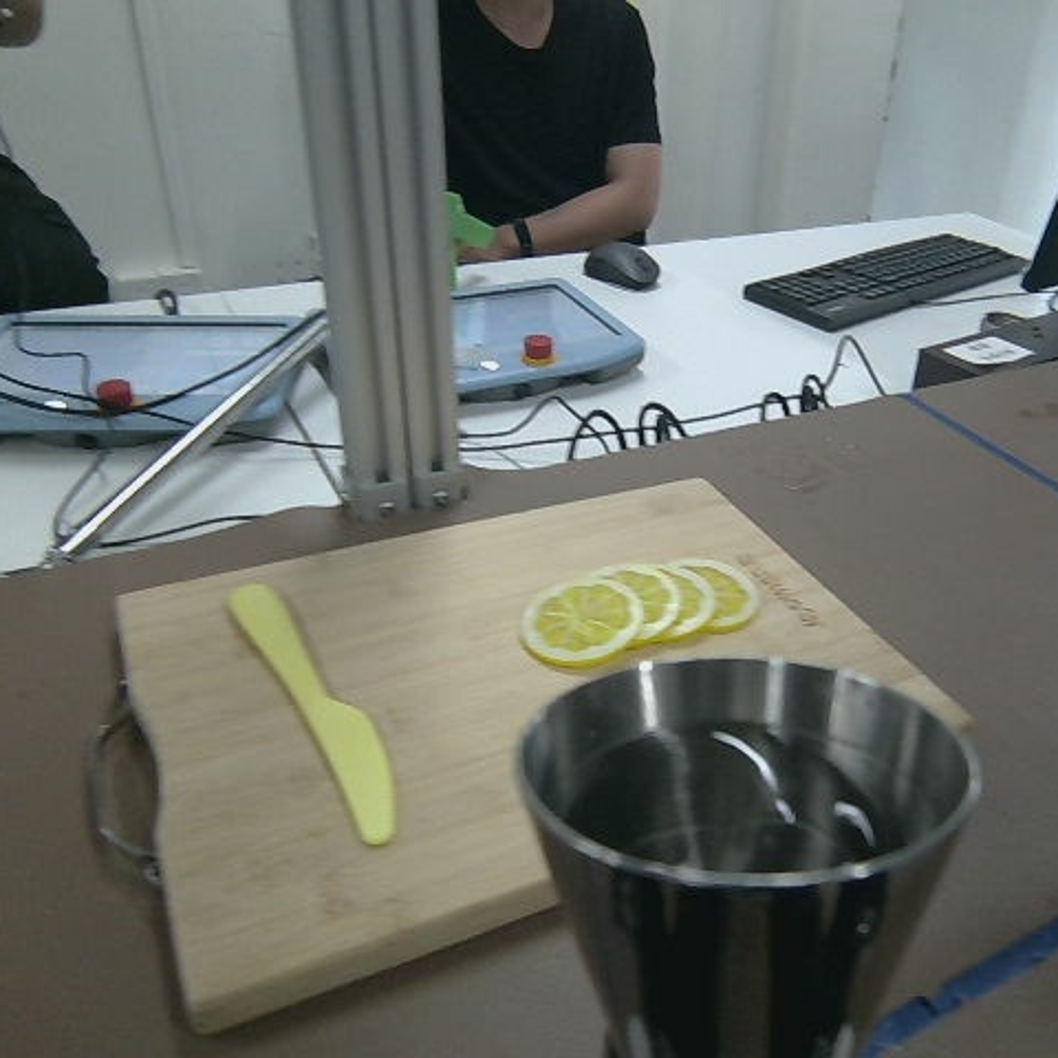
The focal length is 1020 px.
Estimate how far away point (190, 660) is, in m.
0.45
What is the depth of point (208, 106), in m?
2.13
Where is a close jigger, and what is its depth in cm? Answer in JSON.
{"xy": [748, 821], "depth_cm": 12.7}
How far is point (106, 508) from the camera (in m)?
0.72
